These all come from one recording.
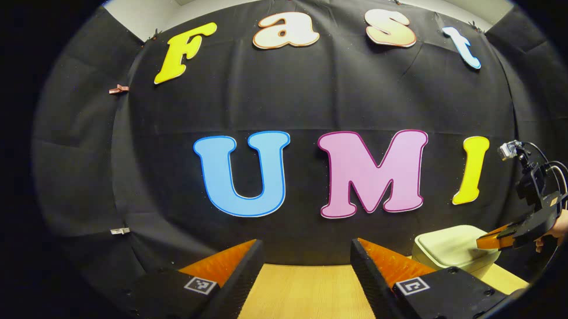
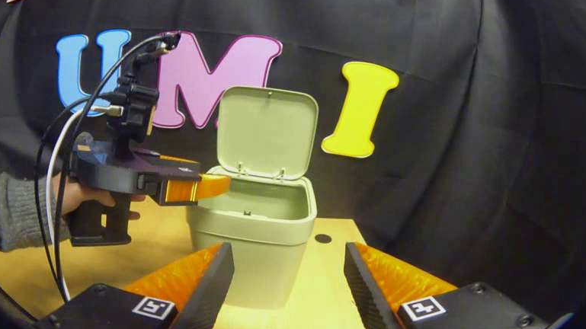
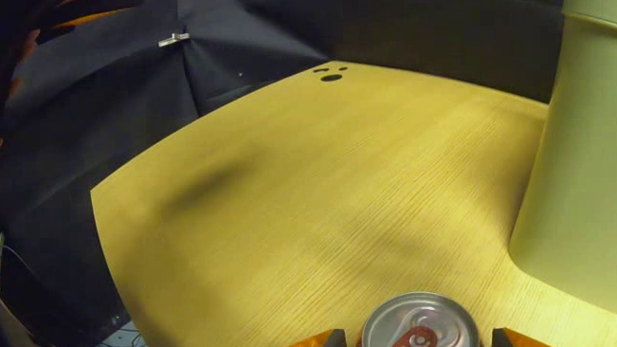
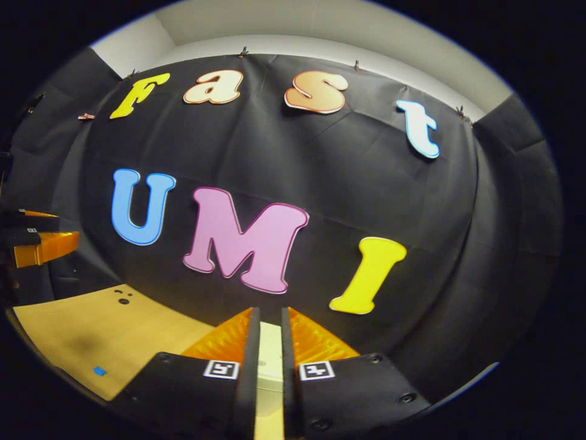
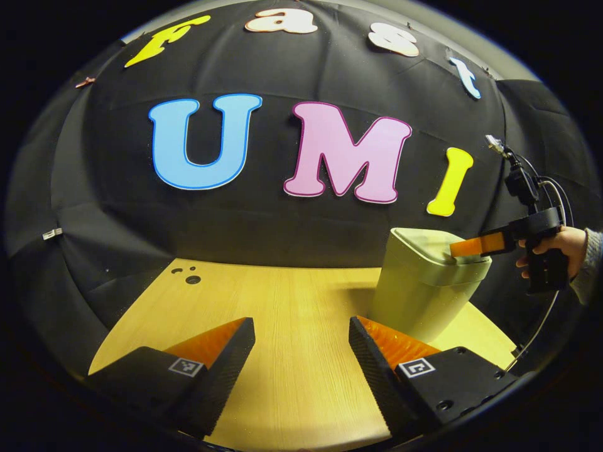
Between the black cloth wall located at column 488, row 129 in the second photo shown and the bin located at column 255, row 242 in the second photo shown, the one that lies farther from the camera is the black cloth wall.
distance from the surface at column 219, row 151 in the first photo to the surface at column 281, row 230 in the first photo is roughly 14.3in
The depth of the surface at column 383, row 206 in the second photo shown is 31.6in.
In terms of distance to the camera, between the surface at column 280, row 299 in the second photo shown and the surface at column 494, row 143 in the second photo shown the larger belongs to the surface at column 494, row 143 in the second photo shown.
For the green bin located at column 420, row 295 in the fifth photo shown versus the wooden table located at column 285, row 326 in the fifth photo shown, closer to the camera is the green bin.
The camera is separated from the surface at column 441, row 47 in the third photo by 22.2in.
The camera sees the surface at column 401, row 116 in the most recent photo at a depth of 18.7in.
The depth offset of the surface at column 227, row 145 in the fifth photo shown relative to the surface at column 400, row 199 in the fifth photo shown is -4.7in.
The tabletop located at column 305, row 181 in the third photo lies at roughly 15.9in from the camera.
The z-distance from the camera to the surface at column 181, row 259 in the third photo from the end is 13.4in.
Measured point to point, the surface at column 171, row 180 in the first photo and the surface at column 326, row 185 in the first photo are 22.4in apart.
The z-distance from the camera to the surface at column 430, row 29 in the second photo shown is 20.1in.
